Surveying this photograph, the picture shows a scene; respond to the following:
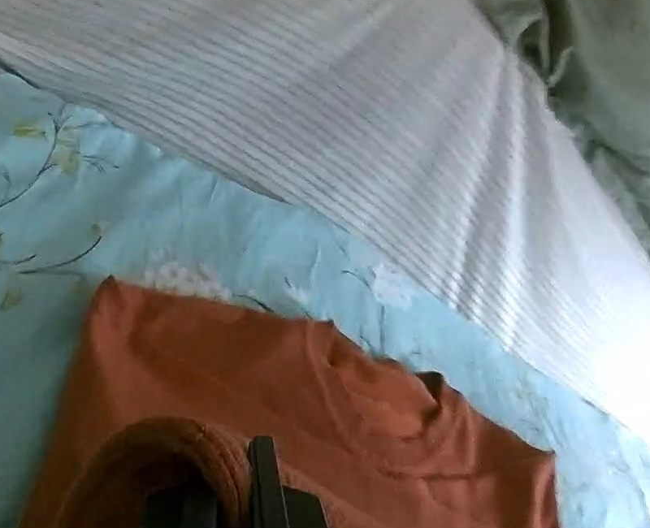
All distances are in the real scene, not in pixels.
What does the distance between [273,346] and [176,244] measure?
106 mm

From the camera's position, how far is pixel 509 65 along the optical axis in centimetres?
44.0

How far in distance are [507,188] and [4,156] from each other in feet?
1.54

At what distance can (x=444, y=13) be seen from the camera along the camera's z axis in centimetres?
40.3

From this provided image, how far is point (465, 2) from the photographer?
0.40 metres

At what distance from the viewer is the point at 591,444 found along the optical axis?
1.924ft

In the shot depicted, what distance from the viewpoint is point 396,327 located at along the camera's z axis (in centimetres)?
47.3

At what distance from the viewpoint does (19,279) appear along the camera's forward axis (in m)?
0.25

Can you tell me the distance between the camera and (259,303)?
1.219 feet

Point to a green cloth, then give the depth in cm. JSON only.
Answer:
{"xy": [626, 83], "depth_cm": 45.3}

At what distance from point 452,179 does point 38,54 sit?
410 mm

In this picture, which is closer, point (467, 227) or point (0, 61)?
point (0, 61)

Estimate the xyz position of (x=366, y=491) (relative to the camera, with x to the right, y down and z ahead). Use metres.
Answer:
(0.031, 0.147, 0.304)

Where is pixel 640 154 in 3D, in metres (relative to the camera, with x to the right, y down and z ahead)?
(0.384, -0.138, 0.508)

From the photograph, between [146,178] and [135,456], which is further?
[146,178]

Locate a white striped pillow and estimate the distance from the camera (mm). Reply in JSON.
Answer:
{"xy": [244, 2], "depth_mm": 376}

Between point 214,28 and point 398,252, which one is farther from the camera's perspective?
point 398,252

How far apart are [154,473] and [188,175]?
35.1 centimetres

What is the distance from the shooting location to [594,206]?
0.57m

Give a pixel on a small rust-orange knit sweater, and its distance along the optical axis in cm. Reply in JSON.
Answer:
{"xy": [325, 416], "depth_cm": 32.2}
